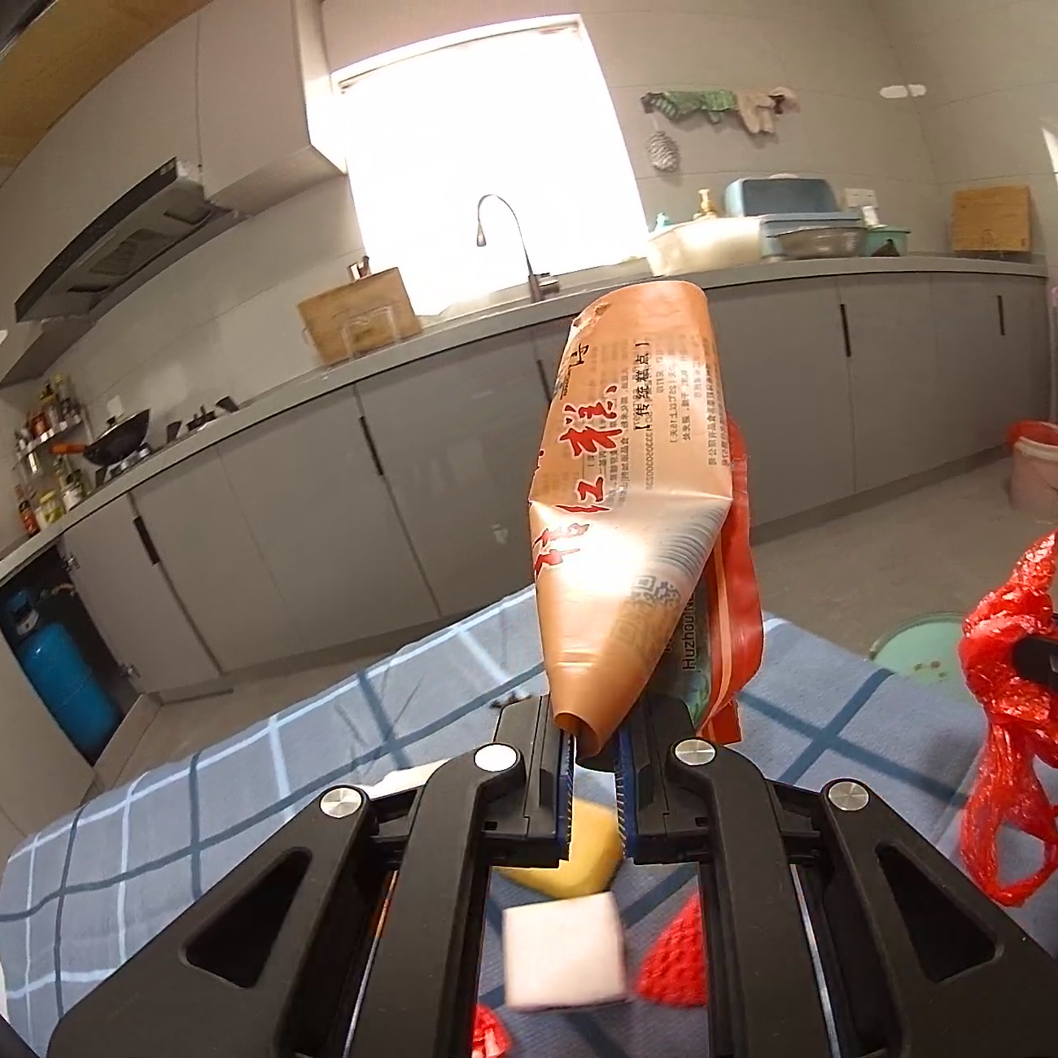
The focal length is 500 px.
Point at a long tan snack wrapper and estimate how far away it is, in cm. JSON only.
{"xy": [629, 501], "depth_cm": 11.4}
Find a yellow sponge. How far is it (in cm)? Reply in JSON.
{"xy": [592, 861], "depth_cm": 20.8}
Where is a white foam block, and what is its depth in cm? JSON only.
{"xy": [566, 956], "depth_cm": 16.3}
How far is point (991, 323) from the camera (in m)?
1.201
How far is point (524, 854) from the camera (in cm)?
6.5
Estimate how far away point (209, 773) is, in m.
0.323
